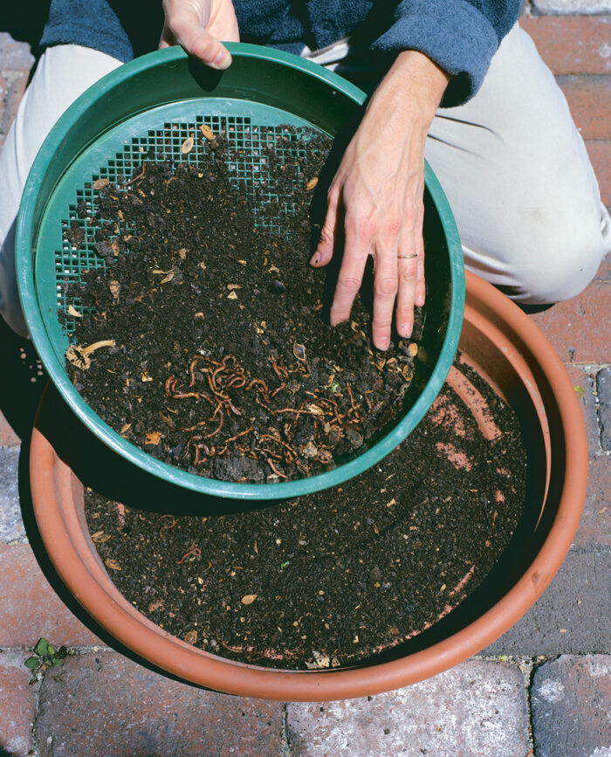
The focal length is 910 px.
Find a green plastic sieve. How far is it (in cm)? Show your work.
Location: (177, 113)
Edge pixels: (65, 113), (439, 386)
Size in pixels = sqrt((439 - 65)**2 + (386 - 113)**2) = 463 px
Physical size ~ 34.5 cm
Depth = focal length * physical size / size in pixels = 910 * 34.5 / 463 = 67.8 cm
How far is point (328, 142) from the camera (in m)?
0.714
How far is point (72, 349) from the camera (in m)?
0.657
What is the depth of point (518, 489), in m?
0.783
